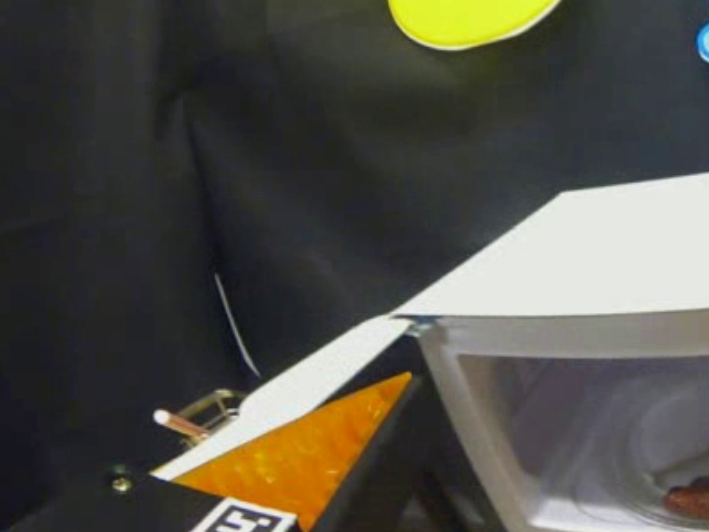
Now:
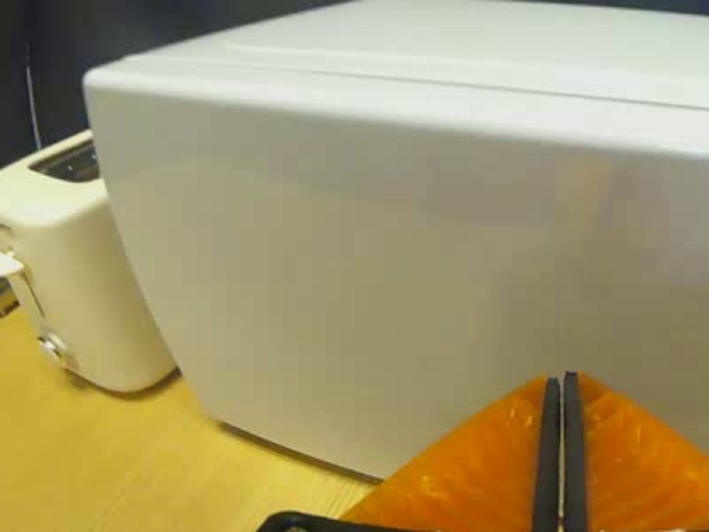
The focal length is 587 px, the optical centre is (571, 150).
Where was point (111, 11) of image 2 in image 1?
[295, 225]
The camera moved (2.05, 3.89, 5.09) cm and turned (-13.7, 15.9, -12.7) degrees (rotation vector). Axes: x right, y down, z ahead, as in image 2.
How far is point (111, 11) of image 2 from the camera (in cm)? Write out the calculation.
Same point in image 1: (295, 225)
Lens distortion: too large to triangulate
Estimated depth ≈ 59.4 cm
